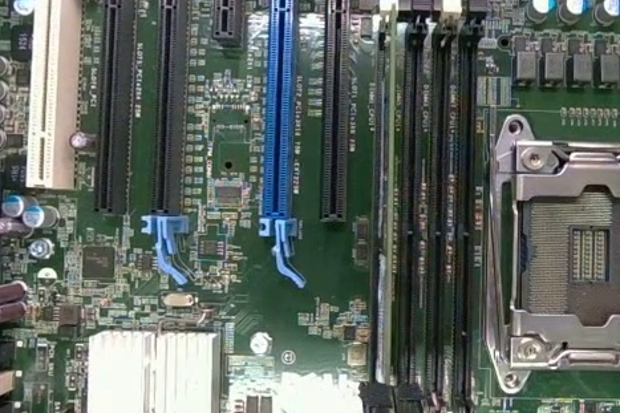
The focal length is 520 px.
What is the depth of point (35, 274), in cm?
19.6
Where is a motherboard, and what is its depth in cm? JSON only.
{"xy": [321, 140], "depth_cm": 19.8}
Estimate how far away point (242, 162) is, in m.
0.198
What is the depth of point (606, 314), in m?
0.195
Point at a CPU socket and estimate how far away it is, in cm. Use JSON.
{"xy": [594, 279], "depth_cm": 19.5}
